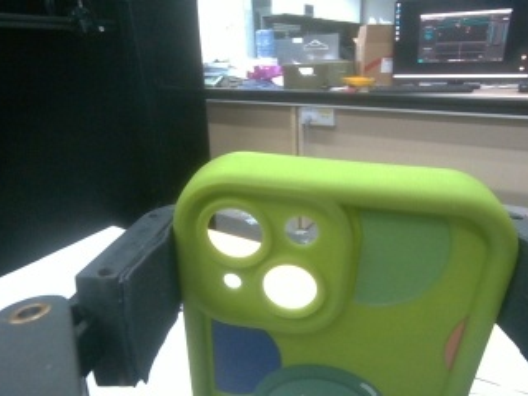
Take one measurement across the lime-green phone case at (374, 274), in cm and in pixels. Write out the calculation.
True span: about 7.7 cm
Opposite edges: (180, 274), (510, 274)
Apparent span = 510 - 180 = 330 px
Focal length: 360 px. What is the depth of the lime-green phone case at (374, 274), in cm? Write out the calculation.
Distance = focal length * true span / apparent span = 360 * 7.7 / 330 = 8.4 cm
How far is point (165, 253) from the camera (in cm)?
8.1
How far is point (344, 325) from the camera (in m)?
0.09
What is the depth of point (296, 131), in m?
1.76
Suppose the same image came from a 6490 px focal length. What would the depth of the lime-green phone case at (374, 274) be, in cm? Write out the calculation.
Distance = focal length * true span / apparent span = 6490 * 7.7 / 330 = 151.4 cm
